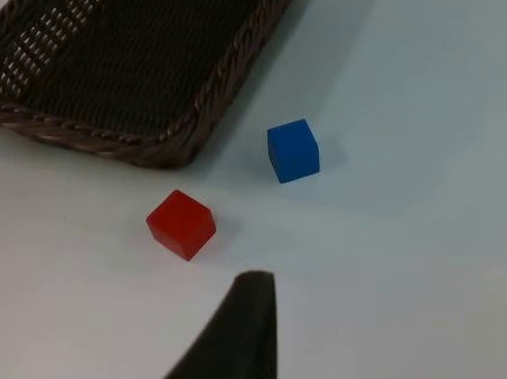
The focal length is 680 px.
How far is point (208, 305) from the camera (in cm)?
42.2
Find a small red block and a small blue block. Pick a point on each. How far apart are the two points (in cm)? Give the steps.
Small red block: at (182, 225), depth ≈ 43.0 cm
Small blue block: at (294, 158), depth ≈ 46.4 cm
Difference in the image plane ≈ 8.1 cm
Depth difference = 46.4 − 43.0 = 3.4 cm
Distance = √(difference in the image plane² + depth difference²) = √(8.1² + 3.4²) = 8.8 cm
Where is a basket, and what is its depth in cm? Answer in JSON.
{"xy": [120, 53], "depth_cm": 55.8}
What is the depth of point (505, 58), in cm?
55.1
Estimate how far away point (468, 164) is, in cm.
48.4
